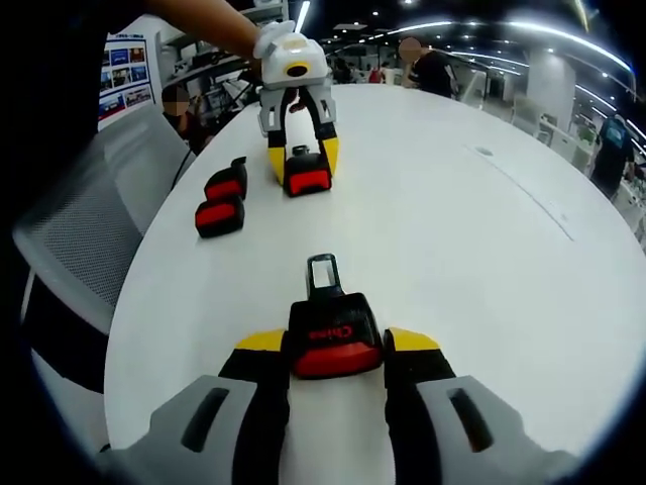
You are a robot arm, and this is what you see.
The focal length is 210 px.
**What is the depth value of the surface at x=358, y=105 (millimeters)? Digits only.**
676

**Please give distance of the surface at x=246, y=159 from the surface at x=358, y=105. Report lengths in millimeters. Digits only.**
537

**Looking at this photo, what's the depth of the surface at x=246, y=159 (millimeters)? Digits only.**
360

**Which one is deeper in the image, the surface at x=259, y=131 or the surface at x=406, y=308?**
surface at x=259, y=131

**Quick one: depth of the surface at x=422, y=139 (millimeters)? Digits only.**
379

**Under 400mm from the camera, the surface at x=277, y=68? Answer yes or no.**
Yes.

